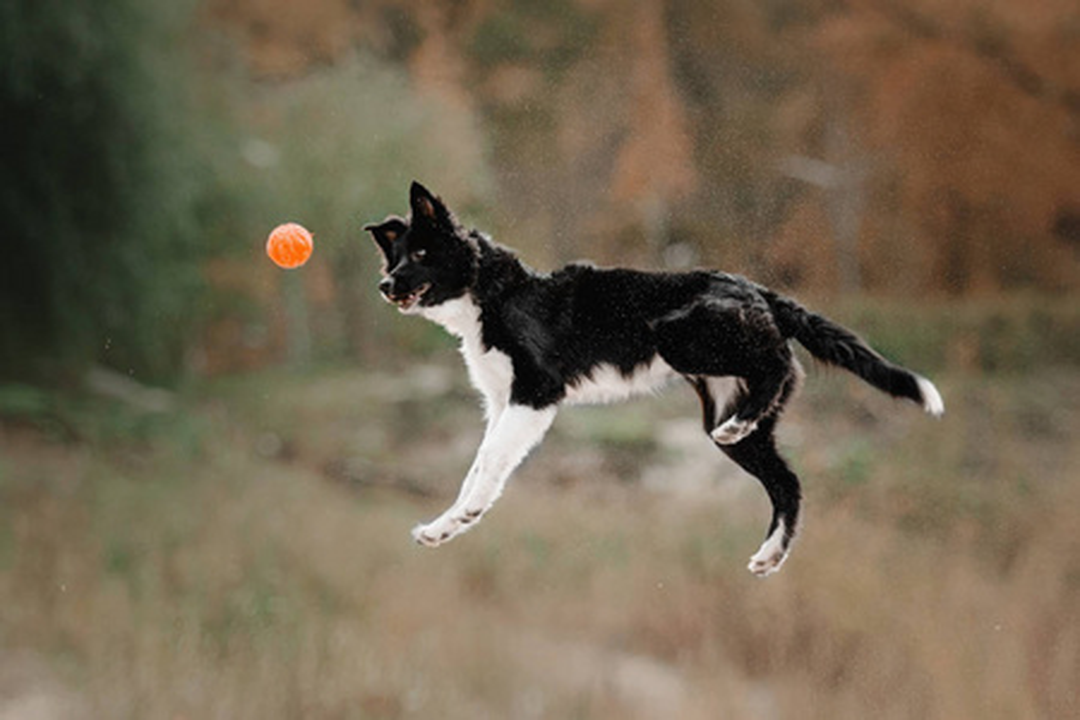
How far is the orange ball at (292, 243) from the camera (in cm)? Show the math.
Edges: (265, 246), (314, 245)
Real size ≈ 7.3 cm
Size in pixels = √((314 - 265)² + (246 - 245)²) = 49 px
Focal length ≈ 7410 px
Depth = focal length · real size / size in pixels = 7410 · 7.3 / 49 = 1103.9 cm
